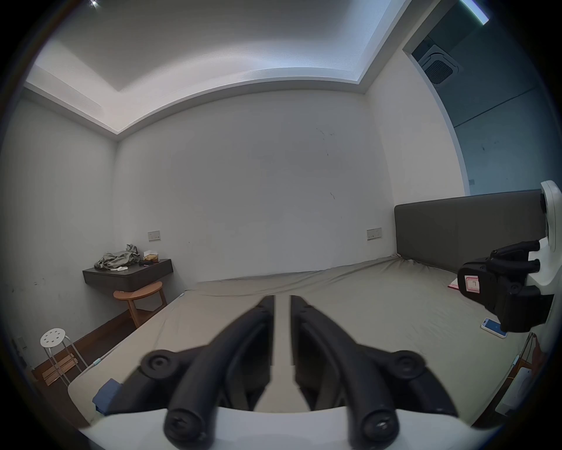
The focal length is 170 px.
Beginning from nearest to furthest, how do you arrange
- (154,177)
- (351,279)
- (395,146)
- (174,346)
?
1. (174,346)
2. (351,279)
3. (395,146)
4. (154,177)

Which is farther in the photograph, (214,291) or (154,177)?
(154,177)

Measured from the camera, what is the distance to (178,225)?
141.2cm

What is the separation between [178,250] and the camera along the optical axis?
1417mm

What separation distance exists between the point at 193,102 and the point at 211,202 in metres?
1.173

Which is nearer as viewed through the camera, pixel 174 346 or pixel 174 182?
pixel 174 346

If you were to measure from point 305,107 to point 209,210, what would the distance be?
139.4 cm

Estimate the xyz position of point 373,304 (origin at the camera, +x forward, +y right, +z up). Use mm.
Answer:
(717, 481, -410)

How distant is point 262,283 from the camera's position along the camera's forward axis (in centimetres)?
128.1

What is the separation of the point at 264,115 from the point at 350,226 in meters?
1.342

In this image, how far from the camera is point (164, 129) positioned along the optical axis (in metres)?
1.387

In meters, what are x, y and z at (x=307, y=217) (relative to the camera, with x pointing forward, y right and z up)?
(1.429, 0.226, 0.068)

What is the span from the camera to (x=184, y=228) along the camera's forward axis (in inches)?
55.68

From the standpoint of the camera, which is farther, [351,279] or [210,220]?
[210,220]

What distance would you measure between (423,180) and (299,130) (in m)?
1.200

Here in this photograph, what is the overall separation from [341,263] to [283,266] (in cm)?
53.3

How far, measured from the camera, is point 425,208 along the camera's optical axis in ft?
3.188

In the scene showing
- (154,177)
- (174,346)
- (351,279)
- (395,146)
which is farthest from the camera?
(154,177)

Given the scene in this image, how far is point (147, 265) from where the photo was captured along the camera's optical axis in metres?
1.114

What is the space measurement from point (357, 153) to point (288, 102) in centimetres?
87.3

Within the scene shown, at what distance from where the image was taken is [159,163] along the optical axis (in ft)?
4.574

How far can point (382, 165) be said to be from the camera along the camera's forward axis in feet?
4.693

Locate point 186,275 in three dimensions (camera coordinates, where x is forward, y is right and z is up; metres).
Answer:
(1.423, -0.929, -0.490)
